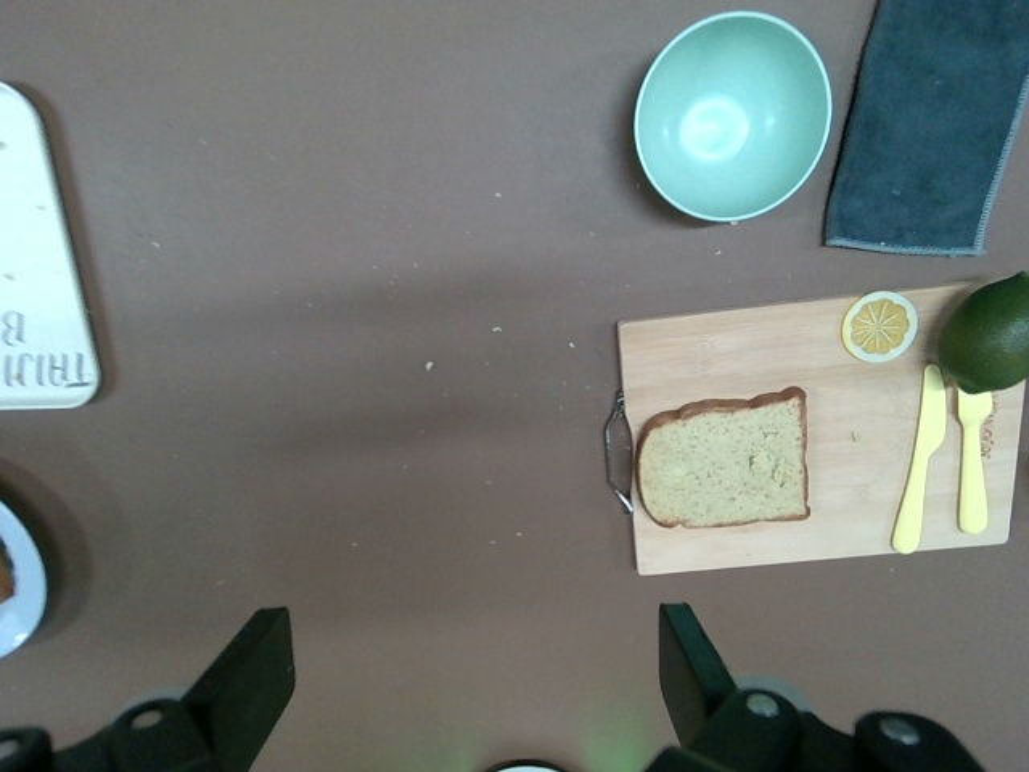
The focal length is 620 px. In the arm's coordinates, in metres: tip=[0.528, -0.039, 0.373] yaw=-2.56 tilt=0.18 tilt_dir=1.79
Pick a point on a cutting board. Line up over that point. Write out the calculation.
Cutting board: pixel (748, 353)
Going straight down, the gripper lands at: (527, 336)
Error right in the picture ~ 0.182 m
Error up in the picture ~ -0.013 m
Picture right, in the arm's axes = (cos(yaw), sin(yaw)) = (cos(-2.56), sin(-2.56)) = (-0.836, -0.549)
Picture up, in the arm's axes = (-sin(yaw), cos(yaw)) = (0.549, -0.836)
Move = error right * picture right + error up * picture up = 0.182 * (-0.836, -0.549) + (-0.013) * (0.549, -0.836) = (-0.159, -0.089) m
Target = tip + move = (0.528, -0.039) + (-0.159, -0.089) = (0.369, -0.128) m
Distance to move = sqrt((-0.159)**2 + (-0.089)**2) = 0.182 m
Lined up to begin with (within 0.02 m)? 0.182 >= 0.02, so no
